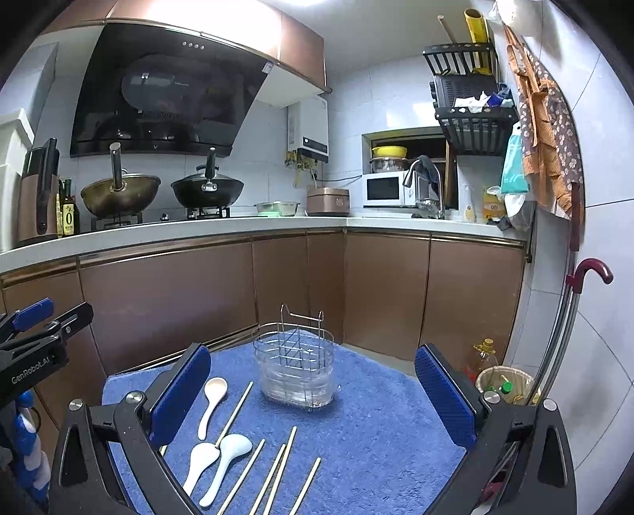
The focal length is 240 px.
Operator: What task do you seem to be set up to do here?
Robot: Sorting spoons and chopsticks into a holder
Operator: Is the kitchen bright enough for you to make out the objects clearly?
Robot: Yes, the kitchen is brightly lit and the objects are easy to make out.
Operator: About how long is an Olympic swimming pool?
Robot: An Olympic swimming pool is 50 metres long.
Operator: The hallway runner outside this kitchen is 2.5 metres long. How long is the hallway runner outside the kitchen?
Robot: The hallway runner is 2.5 metres long.
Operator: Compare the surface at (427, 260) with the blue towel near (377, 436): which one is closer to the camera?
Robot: the blue towel near (377, 436)
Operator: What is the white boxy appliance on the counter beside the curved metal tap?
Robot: It is a microwave oven.
